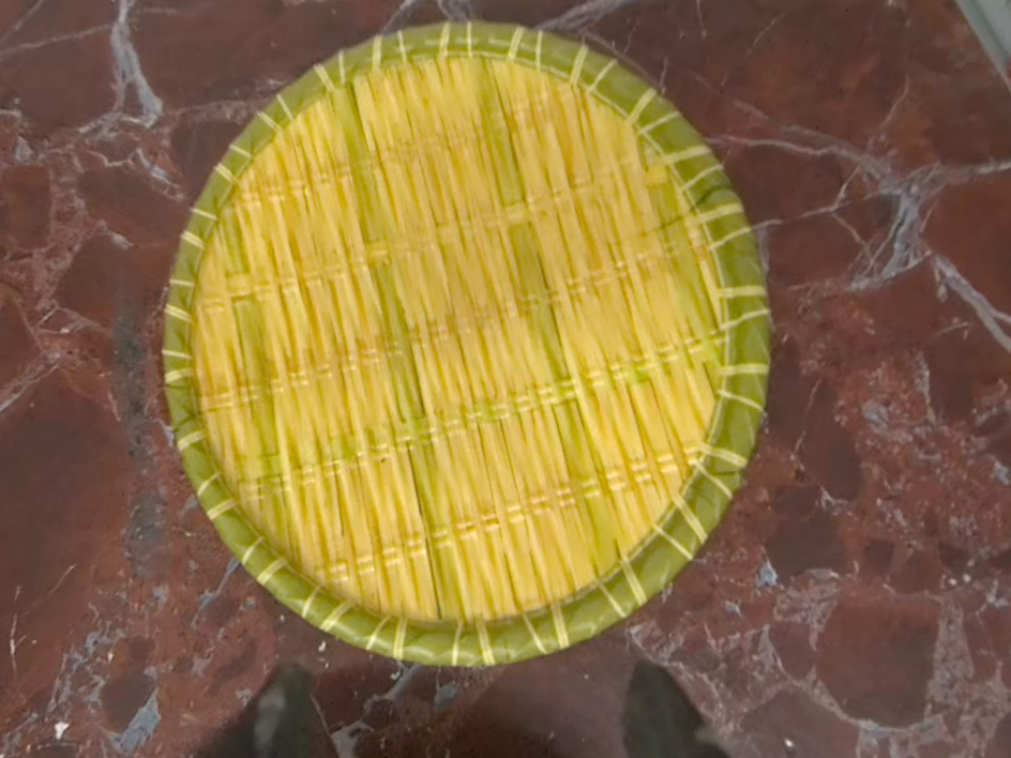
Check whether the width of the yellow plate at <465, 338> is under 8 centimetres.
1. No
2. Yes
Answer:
1. No
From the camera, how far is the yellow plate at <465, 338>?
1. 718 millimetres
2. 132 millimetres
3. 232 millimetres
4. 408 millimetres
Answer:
3. 232 millimetres
